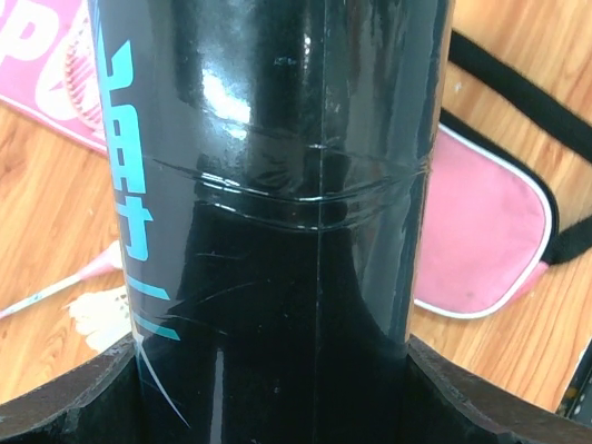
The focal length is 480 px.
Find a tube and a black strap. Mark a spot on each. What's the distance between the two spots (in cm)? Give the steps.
Tube: at (269, 95), depth ≈ 7.1 cm
Black strap: at (495, 75), depth ≈ 31.8 cm
Difference across the image ≈ 17.9 cm
Depth difference = 31.8 − 7.1 = 24.7 cm
Distance = √(difference across the image² + depth difference²) = √(17.9² + 24.7²) = 30.5 cm
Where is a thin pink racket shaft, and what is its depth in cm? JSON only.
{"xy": [106, 262], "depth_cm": 40.1}
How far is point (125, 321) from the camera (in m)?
0.37
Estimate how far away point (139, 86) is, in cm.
7.6
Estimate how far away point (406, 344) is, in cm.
10.6
